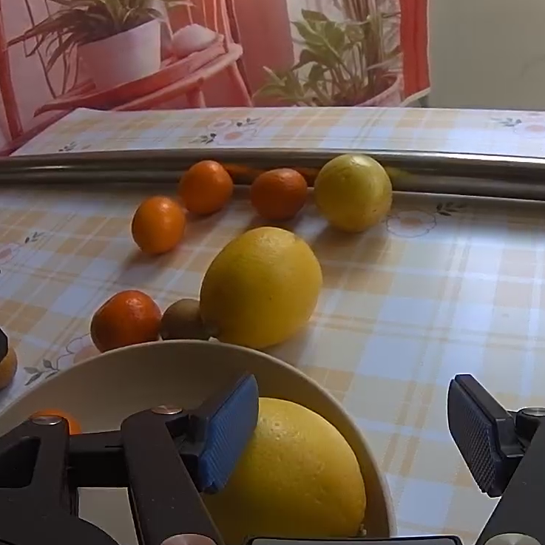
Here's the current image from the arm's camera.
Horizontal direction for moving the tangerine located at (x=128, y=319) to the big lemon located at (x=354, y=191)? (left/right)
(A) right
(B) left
A
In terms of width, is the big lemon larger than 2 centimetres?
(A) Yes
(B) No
A
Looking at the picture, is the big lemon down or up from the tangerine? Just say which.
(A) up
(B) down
A
